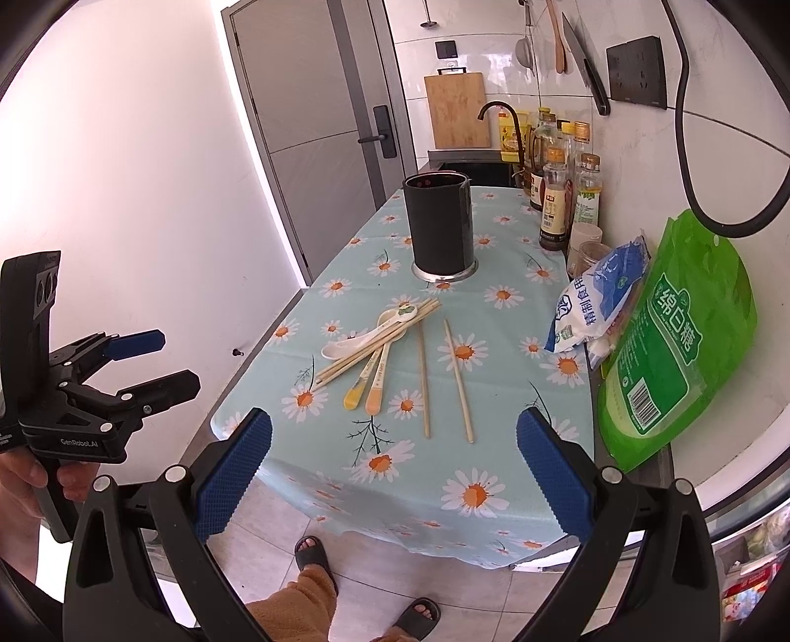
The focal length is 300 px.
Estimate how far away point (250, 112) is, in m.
1.292
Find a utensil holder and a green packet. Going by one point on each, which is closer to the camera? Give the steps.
Utensil holder: at (437, 197), depth ≈ 40.8 cm
Green packet: at (637, 406), depth ≈ 19.9 cm
Compare the depths: 19.9 < 40.8
Closer to the camera: green packet
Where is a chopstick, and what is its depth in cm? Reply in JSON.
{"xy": [464, 406], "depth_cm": 31.6}
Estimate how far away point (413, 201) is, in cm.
43.2
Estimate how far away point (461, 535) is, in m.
0.282
